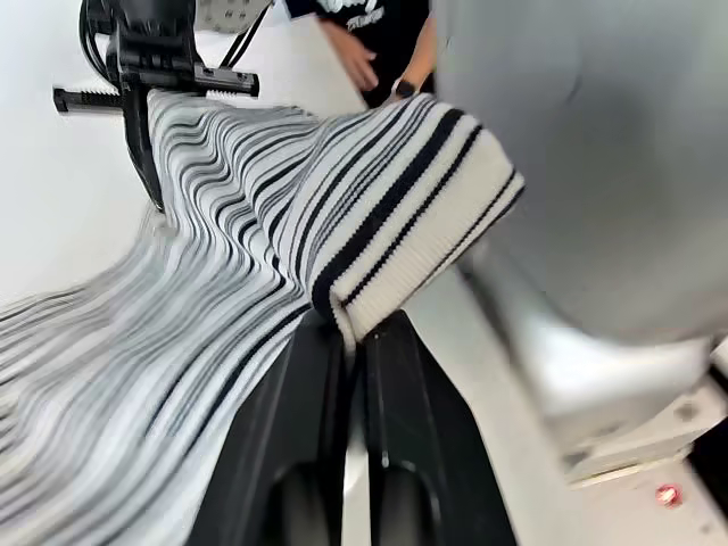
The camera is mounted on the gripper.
1. Which is closest to the camera between point (x=46, y=486) and point (x=139, y=98)?
Point (x=46, y=486)
2. What's the depth to point (x=170, y=184)?
7.3 inches
3. From this vantage point, how far off is point (x=391, y=254)?
2.7 inches
4. How far is point (x=134, y=52) from me, looking through this camera?
7.0 inches
5. Range to point (x=249, y=166)?
5.9 inches
6. What's the straight distance from point (x=139, y=98) over to point (x=59, y=322)?
5.2 inches
7. Distance, point (x=170, y=184) to point (x=249, y=166)?
2.6 inches
